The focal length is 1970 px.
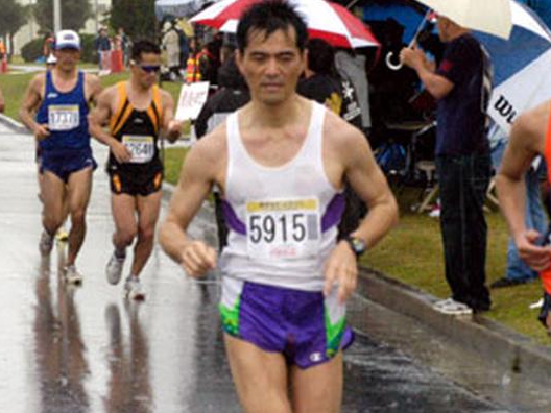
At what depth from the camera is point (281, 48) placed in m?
6.26

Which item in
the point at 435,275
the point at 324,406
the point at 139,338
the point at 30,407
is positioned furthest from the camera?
the point at 435,275

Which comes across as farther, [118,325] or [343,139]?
[118,325]

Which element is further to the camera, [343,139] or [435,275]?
[435,275]

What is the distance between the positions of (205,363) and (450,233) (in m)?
2.20

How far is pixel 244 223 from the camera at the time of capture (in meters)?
6.30

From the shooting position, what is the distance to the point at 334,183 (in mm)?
6311

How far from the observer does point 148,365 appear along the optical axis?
11.2 m

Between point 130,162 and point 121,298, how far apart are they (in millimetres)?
1028

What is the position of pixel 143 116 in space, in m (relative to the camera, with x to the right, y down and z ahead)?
(-0.95, -0.65, 14.15)

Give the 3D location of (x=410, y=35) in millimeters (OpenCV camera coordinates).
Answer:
(1392, -1757, 20259)

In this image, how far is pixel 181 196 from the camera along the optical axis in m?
6.46

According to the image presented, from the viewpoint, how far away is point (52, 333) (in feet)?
41.0

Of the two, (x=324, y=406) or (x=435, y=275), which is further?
(x=435, y=275)

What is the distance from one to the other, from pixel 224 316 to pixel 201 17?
31.3 ft

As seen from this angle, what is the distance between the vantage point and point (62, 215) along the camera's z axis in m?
15.5

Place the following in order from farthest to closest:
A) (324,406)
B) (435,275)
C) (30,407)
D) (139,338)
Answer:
(435,275)
(139,338)
(30,407)
(324,406)

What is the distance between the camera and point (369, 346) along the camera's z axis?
39.7ft

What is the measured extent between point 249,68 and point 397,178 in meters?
16.5

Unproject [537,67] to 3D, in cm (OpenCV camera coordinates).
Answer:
(186, -99, 1398)

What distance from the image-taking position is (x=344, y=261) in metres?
6.12

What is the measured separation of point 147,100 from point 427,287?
2426 millimetres

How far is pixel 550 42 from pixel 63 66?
3.73m
